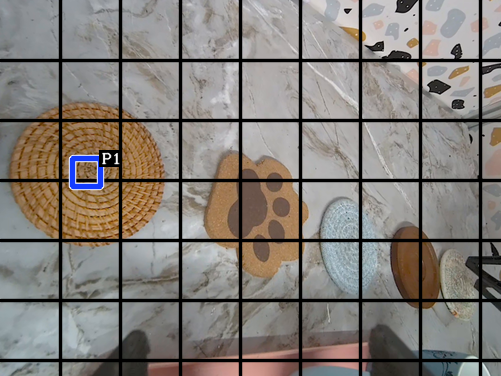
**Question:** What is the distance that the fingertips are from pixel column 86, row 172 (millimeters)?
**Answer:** 201

